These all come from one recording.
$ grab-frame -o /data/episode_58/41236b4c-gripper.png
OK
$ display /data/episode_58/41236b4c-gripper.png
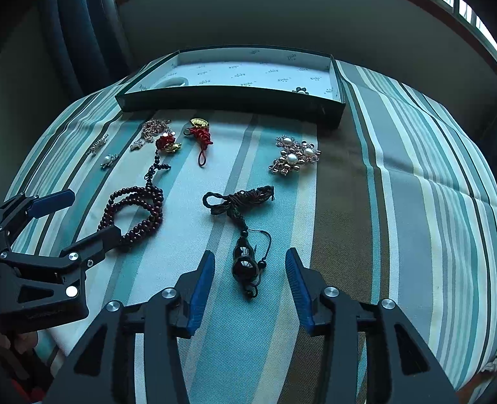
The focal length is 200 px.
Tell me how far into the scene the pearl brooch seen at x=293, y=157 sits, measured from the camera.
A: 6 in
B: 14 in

A

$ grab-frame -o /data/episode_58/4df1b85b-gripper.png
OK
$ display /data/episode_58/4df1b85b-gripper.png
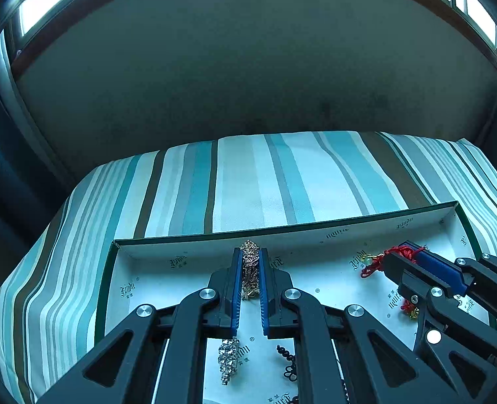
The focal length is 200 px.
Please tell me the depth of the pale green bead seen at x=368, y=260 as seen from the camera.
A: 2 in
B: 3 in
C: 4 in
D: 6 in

D

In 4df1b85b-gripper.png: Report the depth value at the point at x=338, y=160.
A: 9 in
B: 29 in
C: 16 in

A

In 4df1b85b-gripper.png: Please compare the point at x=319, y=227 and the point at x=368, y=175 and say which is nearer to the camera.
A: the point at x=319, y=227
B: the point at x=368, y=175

A

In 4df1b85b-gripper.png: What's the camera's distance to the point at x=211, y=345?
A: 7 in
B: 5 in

B

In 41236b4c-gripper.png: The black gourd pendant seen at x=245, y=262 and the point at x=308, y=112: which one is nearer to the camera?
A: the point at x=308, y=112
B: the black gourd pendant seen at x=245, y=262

B

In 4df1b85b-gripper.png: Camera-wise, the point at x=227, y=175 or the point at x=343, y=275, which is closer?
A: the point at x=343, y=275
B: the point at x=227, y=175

A

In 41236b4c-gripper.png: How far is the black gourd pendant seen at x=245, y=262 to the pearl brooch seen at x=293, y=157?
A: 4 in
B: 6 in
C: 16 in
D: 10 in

A

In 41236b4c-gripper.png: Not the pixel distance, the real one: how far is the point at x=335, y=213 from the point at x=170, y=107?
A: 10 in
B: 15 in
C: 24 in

A

